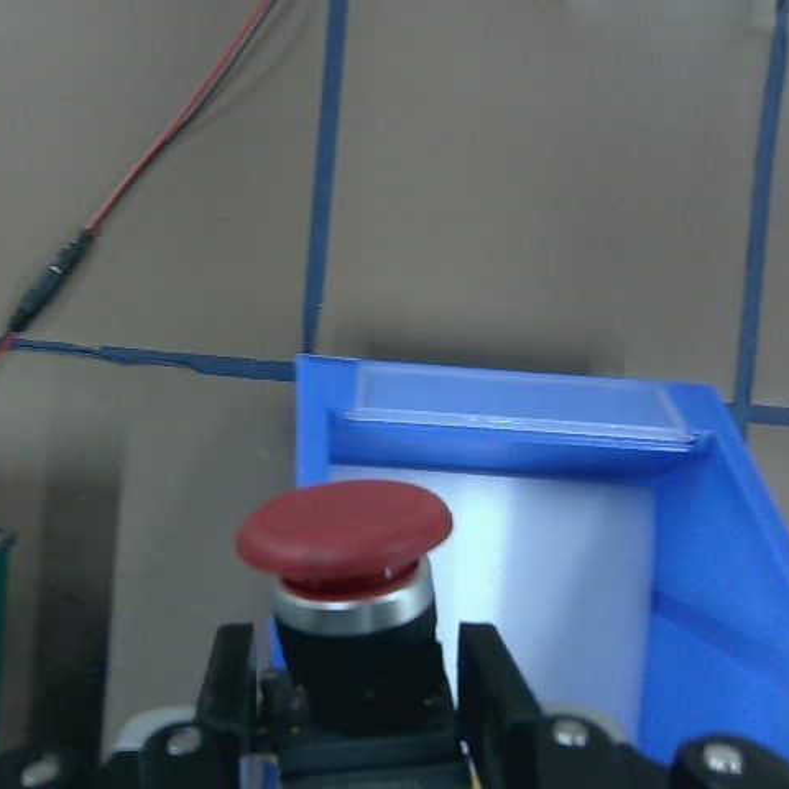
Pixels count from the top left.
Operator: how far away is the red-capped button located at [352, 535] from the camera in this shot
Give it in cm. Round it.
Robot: About 14 centimeters from the camera.
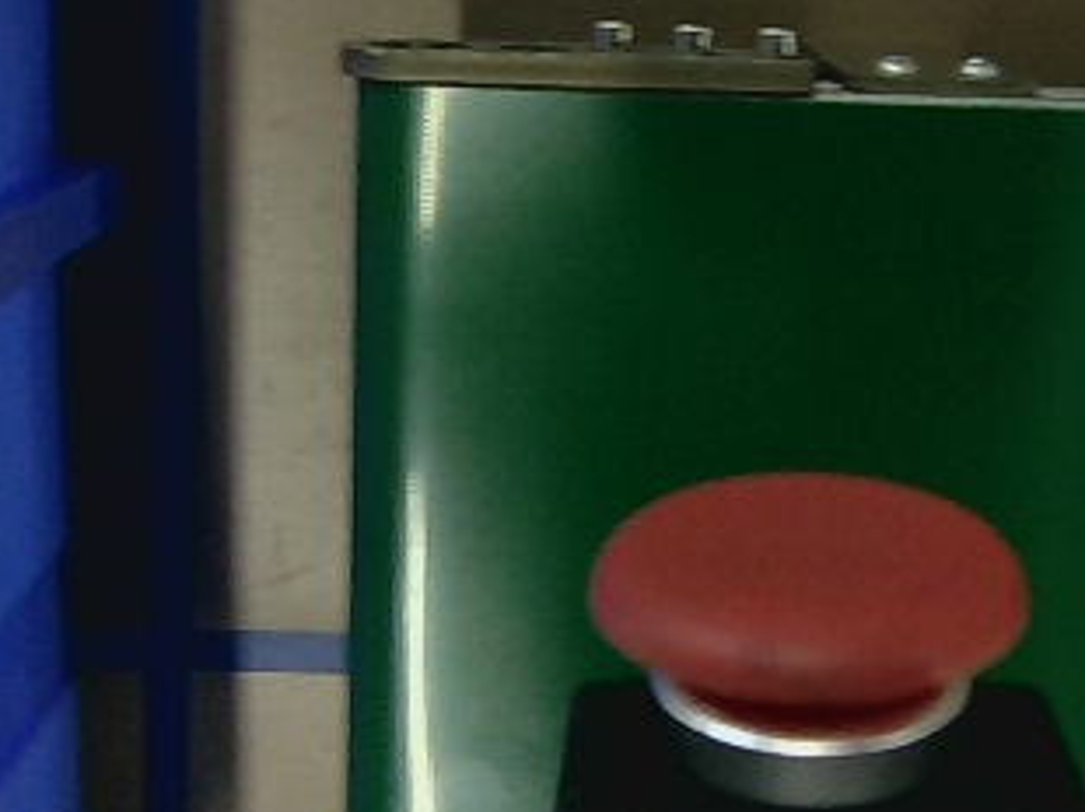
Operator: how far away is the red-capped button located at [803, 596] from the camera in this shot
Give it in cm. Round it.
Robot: About 15 centimeters from the camera.
